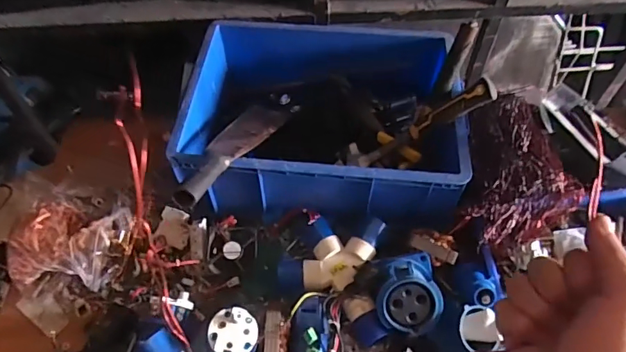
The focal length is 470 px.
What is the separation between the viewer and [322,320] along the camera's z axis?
713mm

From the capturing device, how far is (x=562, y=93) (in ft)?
3.037

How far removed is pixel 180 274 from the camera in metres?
0.822

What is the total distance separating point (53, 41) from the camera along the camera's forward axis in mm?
1638

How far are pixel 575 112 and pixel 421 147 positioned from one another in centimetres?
32.8

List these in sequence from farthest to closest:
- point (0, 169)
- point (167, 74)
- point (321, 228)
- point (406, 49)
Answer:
1. point (167, 74)
2. point (0, 169)
3. point (406, 49)
4. point (321, 228)

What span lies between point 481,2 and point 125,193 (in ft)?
2.659

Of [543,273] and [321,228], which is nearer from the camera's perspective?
[543,273]

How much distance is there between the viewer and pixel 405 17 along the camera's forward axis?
39.57 inches

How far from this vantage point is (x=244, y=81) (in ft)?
3.326

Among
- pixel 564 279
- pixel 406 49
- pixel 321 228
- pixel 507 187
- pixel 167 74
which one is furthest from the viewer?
pixel 167 74

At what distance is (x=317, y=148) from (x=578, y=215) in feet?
1.560

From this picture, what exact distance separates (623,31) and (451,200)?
1.574m

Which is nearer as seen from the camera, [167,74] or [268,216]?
[268,216]

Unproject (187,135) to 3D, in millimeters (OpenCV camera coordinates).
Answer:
(-211, -68, 797)

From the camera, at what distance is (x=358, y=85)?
99.9cm

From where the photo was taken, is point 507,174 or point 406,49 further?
point 406,49

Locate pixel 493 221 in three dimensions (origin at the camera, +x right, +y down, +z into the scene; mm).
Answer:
(289, 72, 757)

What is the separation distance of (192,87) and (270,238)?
0.999 feet

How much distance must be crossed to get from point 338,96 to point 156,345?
0.595 meters

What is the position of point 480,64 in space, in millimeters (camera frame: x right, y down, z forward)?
(392, -261, 1109)

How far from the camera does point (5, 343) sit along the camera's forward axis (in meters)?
0.767

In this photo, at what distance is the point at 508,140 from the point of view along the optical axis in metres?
0.743
